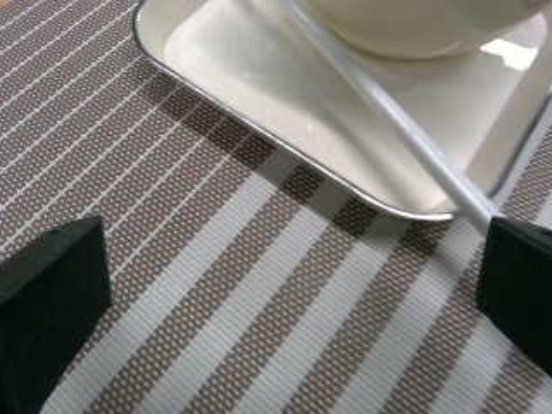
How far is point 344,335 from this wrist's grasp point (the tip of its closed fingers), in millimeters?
39

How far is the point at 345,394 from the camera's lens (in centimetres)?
11.2

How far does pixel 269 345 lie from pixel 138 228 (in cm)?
6.0

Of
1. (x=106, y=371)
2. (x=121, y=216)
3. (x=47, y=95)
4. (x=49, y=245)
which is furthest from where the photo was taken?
(x=47, y=95)

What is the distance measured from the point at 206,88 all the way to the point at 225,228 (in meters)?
0.061

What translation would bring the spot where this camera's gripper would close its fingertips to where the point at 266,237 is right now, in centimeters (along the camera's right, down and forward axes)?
(-0.7, 0.4, 1.8)

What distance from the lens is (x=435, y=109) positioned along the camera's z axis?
0.152 metres

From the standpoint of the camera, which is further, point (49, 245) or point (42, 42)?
point (42, 42)

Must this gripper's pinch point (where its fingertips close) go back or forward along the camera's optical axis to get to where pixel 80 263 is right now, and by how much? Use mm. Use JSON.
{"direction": "back", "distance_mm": 40}

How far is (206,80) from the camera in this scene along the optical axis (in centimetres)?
15.5

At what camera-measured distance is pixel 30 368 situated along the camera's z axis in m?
0.059

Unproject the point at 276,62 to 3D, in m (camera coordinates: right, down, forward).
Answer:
(0.000, -0.061, 0.159)

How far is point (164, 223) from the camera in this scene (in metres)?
0.132

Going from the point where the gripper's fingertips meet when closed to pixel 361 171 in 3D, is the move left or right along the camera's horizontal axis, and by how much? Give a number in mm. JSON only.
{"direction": "right", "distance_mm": 28}

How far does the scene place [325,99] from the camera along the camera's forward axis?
15.3 centimetres

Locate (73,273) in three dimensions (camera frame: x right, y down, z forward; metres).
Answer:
(-0.039, 0.013, 0.070)

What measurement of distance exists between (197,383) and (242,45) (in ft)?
0.440

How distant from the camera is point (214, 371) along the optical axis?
0.372 ft

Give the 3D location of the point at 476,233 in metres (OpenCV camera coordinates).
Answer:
(0.070, 0.009, 0.134)

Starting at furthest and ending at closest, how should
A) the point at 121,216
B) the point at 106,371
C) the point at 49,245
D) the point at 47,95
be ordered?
the point at 47,95
the point at 121,216
the point at 106,371
the point at 49,245

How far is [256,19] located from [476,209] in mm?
124

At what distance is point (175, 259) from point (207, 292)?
0.053 ft

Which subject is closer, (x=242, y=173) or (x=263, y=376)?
(x=263, y=376)

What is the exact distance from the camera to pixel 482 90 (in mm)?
156

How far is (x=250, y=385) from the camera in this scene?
11.2cm
